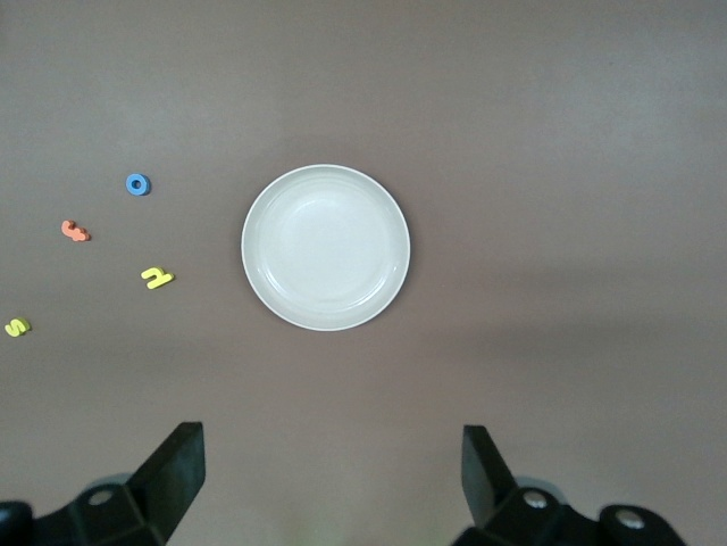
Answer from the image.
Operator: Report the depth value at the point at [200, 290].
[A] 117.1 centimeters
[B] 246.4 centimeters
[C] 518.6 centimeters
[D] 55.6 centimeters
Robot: D
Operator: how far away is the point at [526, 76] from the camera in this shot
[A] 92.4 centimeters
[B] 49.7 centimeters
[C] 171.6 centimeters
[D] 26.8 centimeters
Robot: B
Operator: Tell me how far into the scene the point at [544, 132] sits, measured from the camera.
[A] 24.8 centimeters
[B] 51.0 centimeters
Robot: B
